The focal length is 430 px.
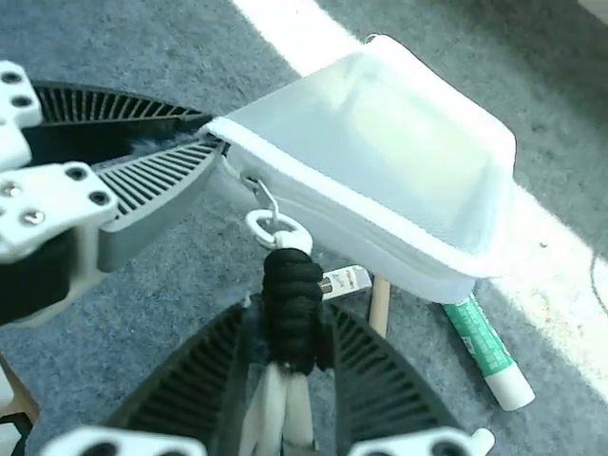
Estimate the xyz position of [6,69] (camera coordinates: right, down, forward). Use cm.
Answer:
(-8.6, -4.4, 11.9)

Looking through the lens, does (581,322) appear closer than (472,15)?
Yes

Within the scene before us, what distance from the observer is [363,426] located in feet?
0.263

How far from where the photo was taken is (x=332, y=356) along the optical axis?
0.348 ft

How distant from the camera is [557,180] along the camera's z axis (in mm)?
311

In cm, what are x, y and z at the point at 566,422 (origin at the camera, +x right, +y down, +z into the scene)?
(14.8, 11.4, 25.1)

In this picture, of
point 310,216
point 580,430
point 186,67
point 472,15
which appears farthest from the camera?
point 472,15

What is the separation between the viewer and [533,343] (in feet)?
0.874

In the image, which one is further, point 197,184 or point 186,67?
point 186,67

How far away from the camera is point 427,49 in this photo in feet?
1.123

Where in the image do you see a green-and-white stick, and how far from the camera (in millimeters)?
(484,354), 245 millimeters

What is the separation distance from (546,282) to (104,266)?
268mm

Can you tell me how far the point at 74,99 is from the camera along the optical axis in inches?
5.62

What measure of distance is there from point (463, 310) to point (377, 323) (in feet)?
0.165

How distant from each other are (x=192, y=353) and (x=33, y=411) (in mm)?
192

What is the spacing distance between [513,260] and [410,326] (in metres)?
0.085

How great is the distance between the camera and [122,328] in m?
0.248

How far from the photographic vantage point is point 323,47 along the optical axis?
1.094 ft
